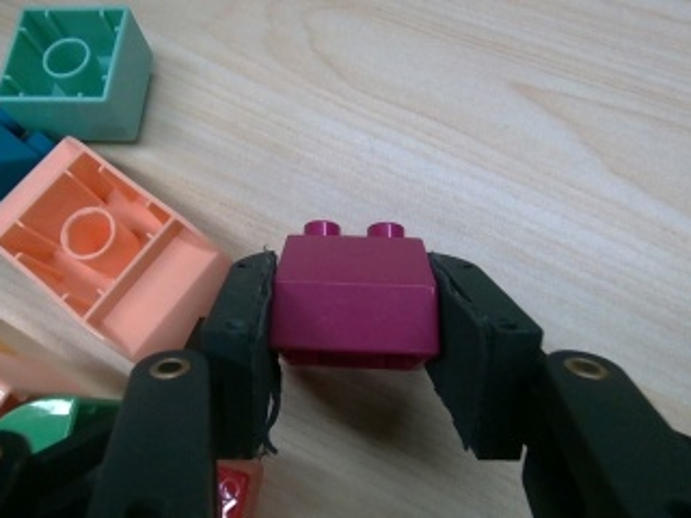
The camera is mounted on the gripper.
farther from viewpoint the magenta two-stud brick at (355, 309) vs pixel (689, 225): pixel (689, 225)
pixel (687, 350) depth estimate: 11.9 cm
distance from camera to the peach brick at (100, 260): 10.4 cm
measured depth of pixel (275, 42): 15.0 cm
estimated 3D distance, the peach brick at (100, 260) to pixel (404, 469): 8.5 cm
